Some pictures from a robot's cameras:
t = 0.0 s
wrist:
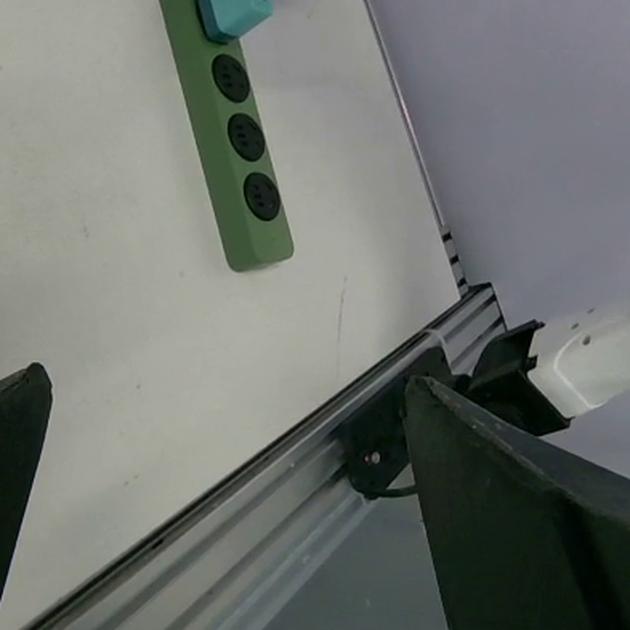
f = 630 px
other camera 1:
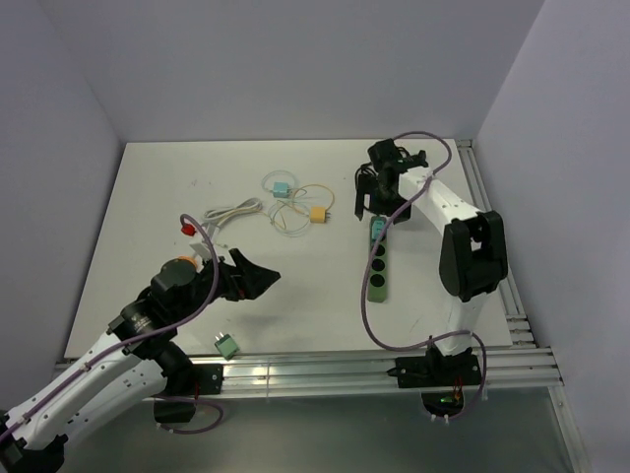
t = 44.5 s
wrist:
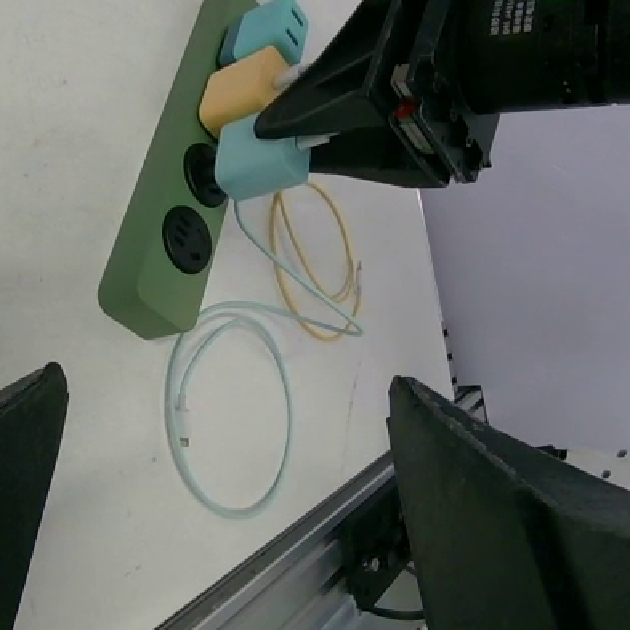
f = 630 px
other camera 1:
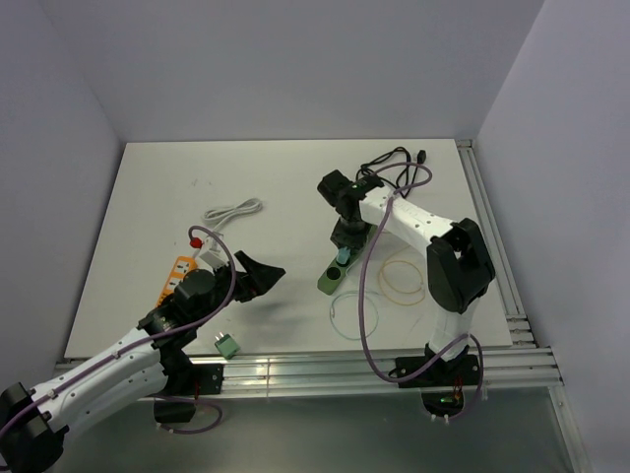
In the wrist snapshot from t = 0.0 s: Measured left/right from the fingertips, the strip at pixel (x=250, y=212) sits 0.2 cm right.
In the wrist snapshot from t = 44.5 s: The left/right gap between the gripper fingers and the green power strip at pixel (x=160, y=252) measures 4.2 cm left.
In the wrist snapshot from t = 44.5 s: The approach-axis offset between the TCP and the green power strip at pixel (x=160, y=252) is 14.4 cm.
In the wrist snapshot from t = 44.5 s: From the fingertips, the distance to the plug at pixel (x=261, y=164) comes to 19.0 cm.
